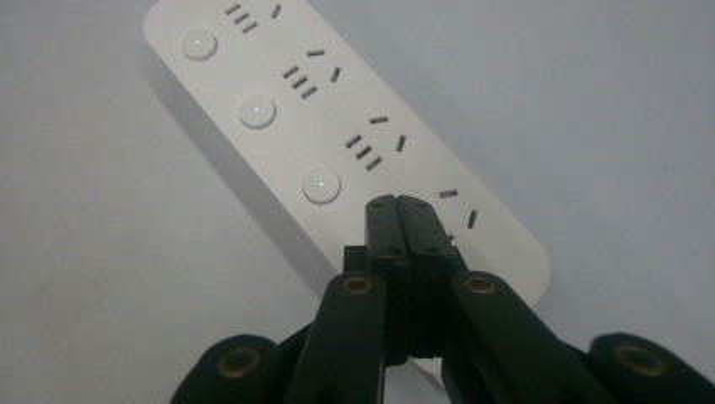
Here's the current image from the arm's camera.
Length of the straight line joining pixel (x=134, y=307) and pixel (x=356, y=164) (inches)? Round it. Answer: 5 in
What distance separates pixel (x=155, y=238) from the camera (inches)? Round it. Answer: 7 in
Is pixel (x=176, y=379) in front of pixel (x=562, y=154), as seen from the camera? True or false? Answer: true
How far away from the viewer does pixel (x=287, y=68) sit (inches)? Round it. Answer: 6 in
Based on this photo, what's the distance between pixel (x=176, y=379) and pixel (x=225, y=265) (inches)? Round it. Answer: 2 in
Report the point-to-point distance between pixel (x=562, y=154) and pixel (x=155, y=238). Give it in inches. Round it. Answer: 8 in
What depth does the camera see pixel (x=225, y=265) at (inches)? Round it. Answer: 7 in
